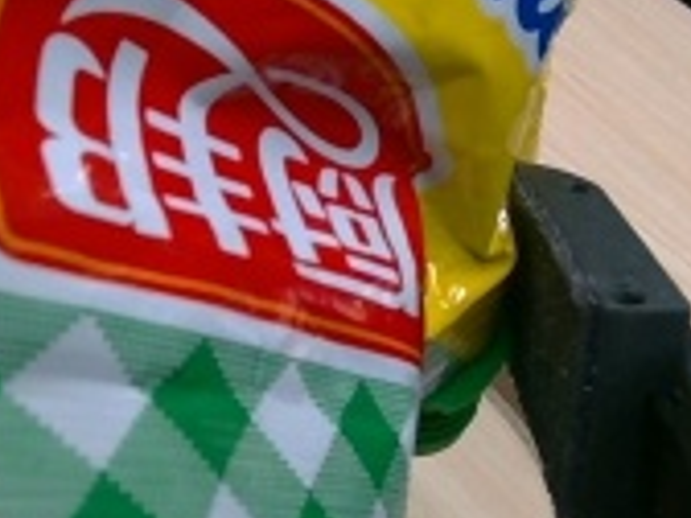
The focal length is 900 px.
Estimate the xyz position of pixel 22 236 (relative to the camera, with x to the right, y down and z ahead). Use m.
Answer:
(-0.020, -0.001, 0.056)

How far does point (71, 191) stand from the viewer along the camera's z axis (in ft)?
0.20

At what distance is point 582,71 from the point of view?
0.42 metres

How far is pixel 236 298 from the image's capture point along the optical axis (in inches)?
2.61

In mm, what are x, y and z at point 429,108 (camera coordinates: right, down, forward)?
(8, -14, 84)

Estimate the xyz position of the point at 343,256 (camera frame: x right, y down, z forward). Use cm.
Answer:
(0.0, 0.0, 7.6)

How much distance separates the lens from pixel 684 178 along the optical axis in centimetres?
38.7

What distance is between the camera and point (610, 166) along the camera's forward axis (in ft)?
1.22

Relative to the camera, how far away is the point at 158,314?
2.43 inches

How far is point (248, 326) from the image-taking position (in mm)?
67

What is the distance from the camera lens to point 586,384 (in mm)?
85

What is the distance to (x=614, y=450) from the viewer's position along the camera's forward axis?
87 millimetres
